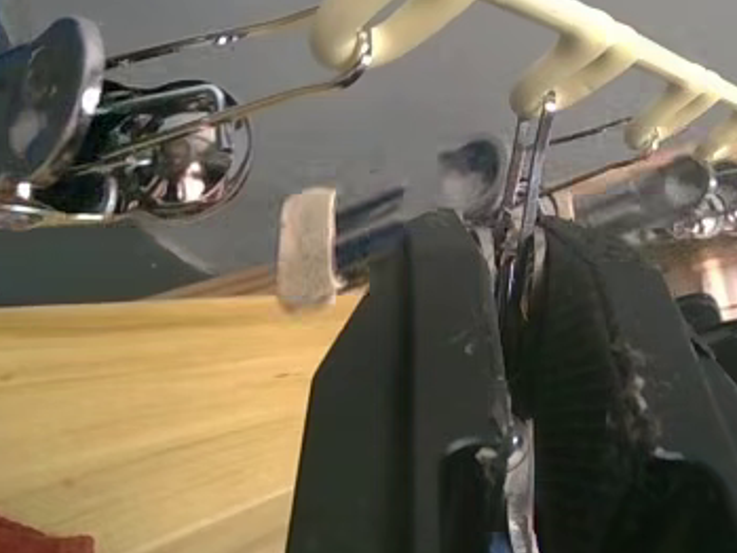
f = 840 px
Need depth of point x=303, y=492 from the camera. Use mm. 64 mm
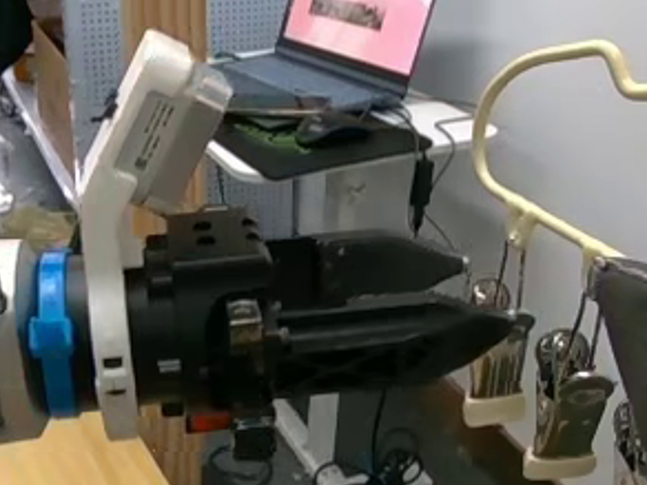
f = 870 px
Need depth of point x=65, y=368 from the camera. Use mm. 241 mm
